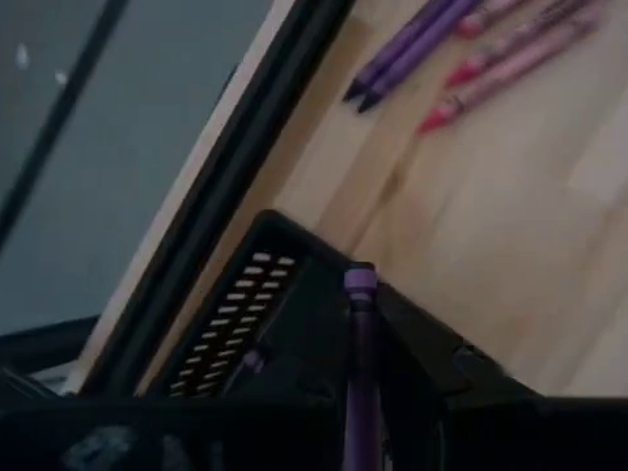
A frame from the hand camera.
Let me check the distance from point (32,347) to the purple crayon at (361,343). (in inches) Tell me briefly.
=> Approximately 9.9 inches.
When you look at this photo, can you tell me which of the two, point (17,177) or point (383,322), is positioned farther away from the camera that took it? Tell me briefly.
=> Point (17,177), it's more distant.
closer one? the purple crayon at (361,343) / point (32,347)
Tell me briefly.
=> It's the purple crayon at (361,343).
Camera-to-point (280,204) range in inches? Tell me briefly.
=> Around 8.7 inches.
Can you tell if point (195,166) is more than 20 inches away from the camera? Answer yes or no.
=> No.
